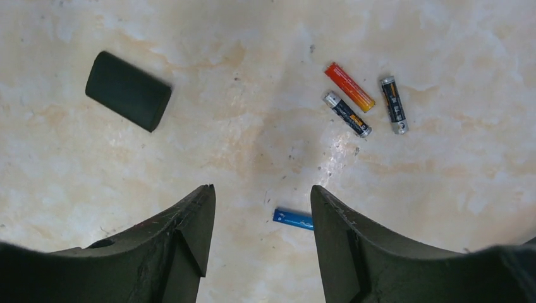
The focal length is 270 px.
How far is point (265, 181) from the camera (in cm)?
22.4
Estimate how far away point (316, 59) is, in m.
0.20
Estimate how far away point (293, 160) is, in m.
0.22
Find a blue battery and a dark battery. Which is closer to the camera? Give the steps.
Blue battery: at (300, 220), depth ≈ 22.3 cm
Dark battery: at (332, 99), depth ≈ 19.7 cm
Comparison: 19.7 < 22.3
Closer: dark battery
